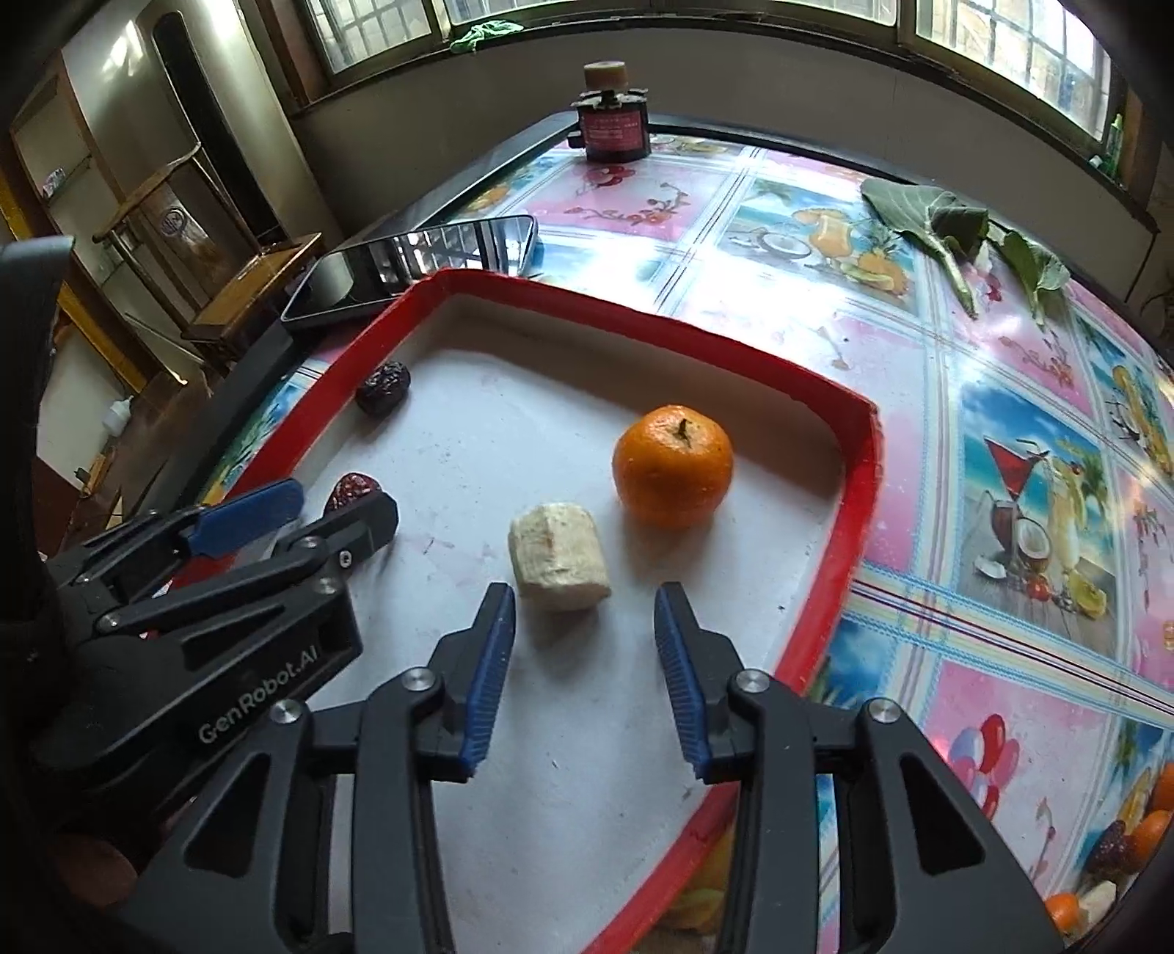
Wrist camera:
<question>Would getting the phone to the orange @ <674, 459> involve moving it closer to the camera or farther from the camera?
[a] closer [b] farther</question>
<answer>[a]</answer>
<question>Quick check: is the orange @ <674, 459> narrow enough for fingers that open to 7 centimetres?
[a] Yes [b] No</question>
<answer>[a]</answer>
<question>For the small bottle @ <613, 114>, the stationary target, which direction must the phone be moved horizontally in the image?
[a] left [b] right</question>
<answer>[b]</answer>
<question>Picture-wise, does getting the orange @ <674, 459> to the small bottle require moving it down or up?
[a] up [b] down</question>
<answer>[a]</answer>
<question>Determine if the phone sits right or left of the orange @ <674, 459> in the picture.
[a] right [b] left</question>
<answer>[b]</answer>
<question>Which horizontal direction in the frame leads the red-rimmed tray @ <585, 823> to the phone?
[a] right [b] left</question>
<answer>[b]</answer>
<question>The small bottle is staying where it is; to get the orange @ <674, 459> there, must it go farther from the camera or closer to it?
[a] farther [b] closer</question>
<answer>[a]</answer>
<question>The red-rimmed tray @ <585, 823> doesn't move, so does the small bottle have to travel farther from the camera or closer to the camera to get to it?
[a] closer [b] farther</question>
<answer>[a]</answer>
